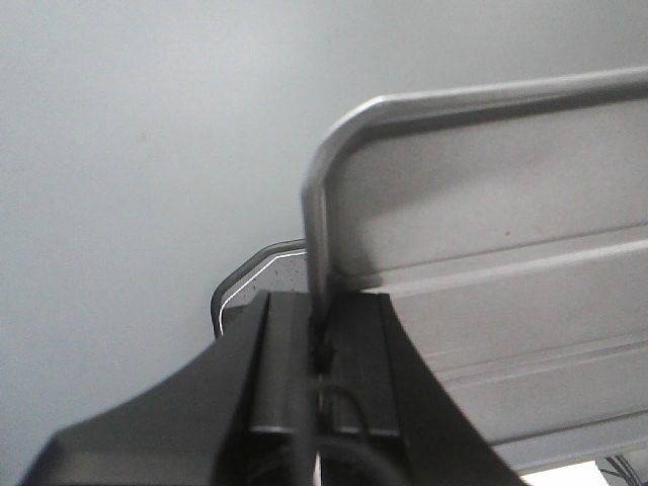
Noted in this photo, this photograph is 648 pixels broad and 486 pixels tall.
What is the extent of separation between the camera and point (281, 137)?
97.2 centimetres

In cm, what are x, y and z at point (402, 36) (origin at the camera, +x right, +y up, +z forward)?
(16.5, 33.2, 92.4)

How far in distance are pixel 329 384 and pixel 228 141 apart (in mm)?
879

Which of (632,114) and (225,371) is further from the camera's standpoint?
(632,114)

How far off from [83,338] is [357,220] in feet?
3.234

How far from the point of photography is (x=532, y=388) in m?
0.169

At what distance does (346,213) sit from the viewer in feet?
0.403

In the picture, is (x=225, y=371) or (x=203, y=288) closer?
(x=225, y=371)

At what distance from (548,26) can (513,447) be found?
3.202ft

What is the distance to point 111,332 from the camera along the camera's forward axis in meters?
0.982

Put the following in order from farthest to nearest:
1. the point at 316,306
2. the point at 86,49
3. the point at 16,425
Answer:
the point at 16,425, the point at 86,49, the point at 316,306

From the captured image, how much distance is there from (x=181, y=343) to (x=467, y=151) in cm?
98.1

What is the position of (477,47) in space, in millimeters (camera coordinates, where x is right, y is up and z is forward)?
(309, 321, 948)

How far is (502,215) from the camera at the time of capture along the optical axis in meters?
0.137

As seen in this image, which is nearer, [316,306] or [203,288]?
[316,306]

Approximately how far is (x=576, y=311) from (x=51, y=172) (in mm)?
931

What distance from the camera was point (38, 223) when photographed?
0.930m

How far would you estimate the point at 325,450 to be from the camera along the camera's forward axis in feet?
0.249

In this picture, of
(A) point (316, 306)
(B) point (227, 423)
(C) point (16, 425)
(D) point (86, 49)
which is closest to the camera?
(B) point (227, 423)

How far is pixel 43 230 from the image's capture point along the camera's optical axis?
3.054 ft

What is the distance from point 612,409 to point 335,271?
5.14 inches

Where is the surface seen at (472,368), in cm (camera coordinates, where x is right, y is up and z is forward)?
(5.1, -4.8, 16.2)

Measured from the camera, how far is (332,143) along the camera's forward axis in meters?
0.112
